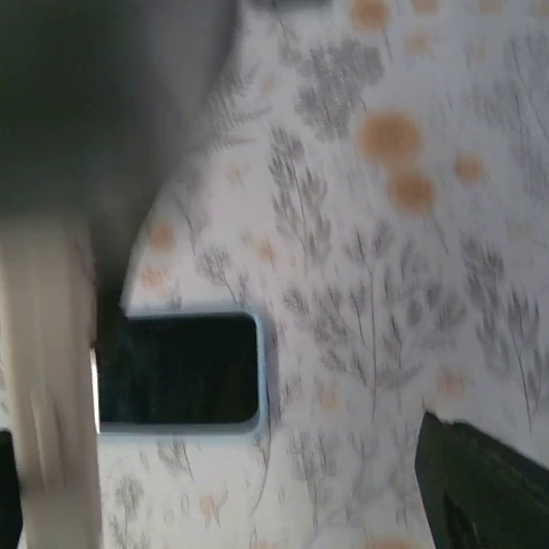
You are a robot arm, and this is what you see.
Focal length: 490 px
(1) Euclidean distance, fingertips → the cream phone case at (x=44, y=294)?
Solution: 2.0 inches
(2) Sideways adjustment for the light blue case at (x=114, y=434)?
Solution: left: 2.8 inches
(3) How far to go forward till I'm level with the light blue case at (x=114, y=434)?
Solution: 6.0 inches
